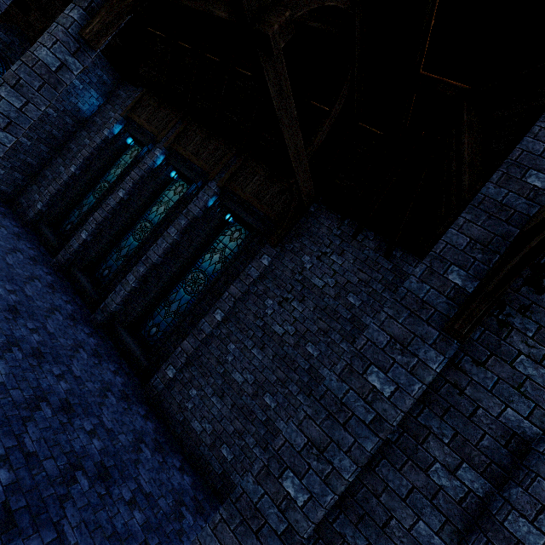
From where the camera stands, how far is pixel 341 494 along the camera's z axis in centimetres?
288

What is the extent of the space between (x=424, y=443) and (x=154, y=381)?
21.4ft

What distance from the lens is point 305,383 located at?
6.32m

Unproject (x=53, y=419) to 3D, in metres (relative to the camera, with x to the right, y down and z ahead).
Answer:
(-4.02, 2.69, 4.99)

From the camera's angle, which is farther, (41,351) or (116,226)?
(116,226)

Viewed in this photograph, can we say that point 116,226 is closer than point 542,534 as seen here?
No

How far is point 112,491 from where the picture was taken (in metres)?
4.67

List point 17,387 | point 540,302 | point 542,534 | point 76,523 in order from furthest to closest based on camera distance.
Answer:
point 17,387 > point 76,523 > point 540,302 > point 542,534

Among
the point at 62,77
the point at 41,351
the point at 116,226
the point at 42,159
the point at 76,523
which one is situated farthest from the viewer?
the point at 42,159

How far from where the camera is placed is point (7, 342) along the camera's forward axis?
566 centimetres

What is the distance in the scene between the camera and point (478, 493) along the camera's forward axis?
278 cm

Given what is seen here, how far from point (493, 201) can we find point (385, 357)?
2.26 m

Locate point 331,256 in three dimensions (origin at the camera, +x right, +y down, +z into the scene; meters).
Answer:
(1.52, -0.40, 7.00)

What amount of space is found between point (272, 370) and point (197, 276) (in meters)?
3.72

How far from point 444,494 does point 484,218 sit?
3.06m

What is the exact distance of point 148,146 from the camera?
1011 cm

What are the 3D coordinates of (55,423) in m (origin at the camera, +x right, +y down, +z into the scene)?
(-3.95, 2.75, 4.96)

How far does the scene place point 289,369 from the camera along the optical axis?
21.3ft

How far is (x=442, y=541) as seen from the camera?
9.03 feet

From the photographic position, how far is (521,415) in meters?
2.86

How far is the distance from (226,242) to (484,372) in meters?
6.94

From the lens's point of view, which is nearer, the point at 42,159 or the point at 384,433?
the point at 384,433

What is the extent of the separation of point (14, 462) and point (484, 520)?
6043 millimetres
